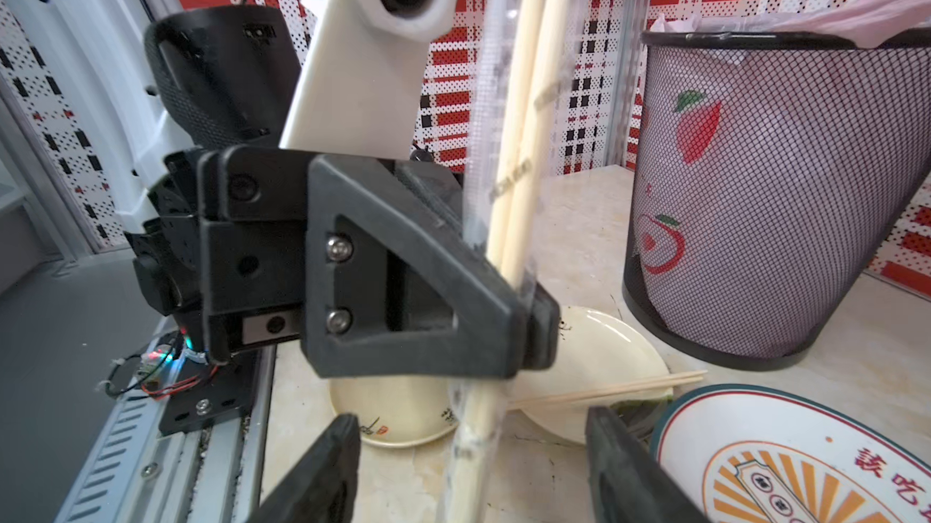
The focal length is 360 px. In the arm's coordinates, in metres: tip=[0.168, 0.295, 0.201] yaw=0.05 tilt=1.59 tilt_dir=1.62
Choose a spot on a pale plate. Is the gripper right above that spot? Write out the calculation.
Pale plate: at (811, 490)
Spot straight below the gripper: (470, 442)
Gap right in the picture ~ 0.236 m
Gap up in the picture ~ 0.093 m (as if seen from straight overhead; perspective puts the point's pixel below the landing spot)
Picture right, in the arm's axes = (cos(yaw), sin(yaw)) = (cos(0.05), sin(0.05)) = (0.999, 0.050)
Picture up, in the arm's axes = (-sin(yaw), cos(yaw)) = (-0.050, 0.999)
Move = gap right * picture right + gap up * picture up = 0.236 * (0.999, 0.050) + 0.093 * (-0.050, 0.999) = (0.231, 0.105) m
Target = tip + move = (0.168, 0.295) + (0.231, 0.105) = (0.399, 0.400) m
Distance to move = sqrt(0.231**2 + 0.105**2) = 0.254 m
Lined up (within 0.02 m)? 0.254 >= 0.02, so no
